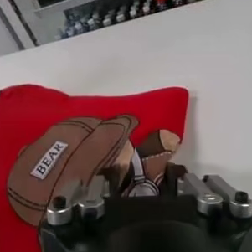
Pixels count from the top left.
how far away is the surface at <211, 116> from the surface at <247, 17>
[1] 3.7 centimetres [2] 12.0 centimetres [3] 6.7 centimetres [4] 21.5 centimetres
4
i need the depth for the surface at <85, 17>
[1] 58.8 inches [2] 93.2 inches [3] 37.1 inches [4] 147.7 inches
1
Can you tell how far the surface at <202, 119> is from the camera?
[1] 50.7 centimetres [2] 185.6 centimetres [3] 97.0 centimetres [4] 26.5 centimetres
4
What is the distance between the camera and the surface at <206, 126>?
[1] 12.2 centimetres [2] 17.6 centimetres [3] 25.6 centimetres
3
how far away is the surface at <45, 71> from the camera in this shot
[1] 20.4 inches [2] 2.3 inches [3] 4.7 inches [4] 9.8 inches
1
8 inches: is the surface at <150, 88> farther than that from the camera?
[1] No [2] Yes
2
